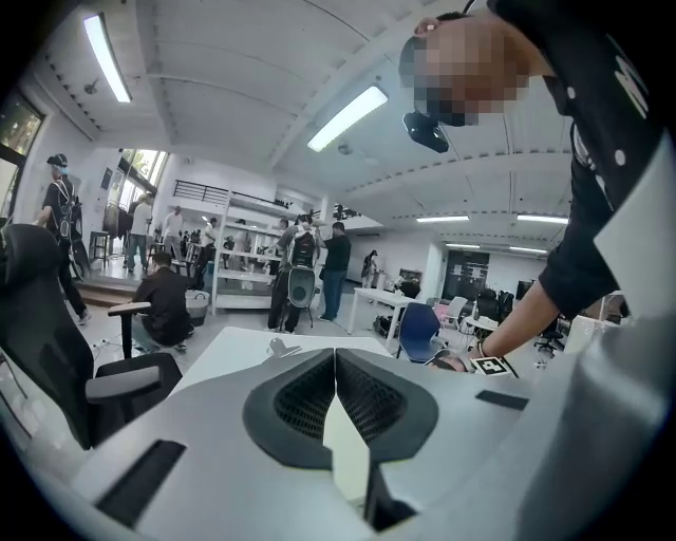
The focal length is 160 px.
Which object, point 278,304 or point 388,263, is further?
point 388,263

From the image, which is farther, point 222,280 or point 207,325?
point 222,280

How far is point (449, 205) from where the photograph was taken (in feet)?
10.279

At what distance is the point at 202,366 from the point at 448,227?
6.175 meters

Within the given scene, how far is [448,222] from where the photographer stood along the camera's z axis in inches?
161.88

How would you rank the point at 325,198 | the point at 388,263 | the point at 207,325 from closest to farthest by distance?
the point at 207,325 → the point at 325,198 → the point at 388,263

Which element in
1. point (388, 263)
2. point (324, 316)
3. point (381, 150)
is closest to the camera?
point (381, 150)

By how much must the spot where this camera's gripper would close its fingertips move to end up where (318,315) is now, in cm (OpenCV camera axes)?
(-30.2, 80.6, 295.3)

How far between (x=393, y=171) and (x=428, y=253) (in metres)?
3.560

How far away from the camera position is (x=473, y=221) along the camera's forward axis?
3466 millimetres

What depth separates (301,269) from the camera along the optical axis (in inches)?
68.83

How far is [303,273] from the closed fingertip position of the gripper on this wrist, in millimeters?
1692

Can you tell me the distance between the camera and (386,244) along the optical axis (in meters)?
5.954

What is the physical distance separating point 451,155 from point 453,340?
3270mm

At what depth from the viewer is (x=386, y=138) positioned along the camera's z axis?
1.756 meters

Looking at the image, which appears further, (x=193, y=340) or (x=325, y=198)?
(x=325, y=198)

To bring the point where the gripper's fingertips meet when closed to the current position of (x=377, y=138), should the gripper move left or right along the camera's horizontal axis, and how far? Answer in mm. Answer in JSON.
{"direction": "right", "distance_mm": 602}

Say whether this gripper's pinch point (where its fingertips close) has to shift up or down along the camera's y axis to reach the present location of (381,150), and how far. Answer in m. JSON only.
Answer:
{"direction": "up", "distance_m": 1.887}

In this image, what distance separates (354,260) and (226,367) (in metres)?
6.577

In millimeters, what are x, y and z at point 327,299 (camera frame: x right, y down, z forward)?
(-98, 500, 2828)

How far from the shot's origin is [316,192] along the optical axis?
3357 mm

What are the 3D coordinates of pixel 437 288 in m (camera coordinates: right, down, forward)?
(4.198, 0.697, 5.744)

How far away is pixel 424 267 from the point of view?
516.8cm

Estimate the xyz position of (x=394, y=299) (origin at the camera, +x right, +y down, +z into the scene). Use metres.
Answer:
(0.798, 0.365, 1.995)

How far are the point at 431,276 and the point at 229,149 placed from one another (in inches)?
266.47

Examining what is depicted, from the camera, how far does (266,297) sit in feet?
9.689

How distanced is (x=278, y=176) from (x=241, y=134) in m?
1.088
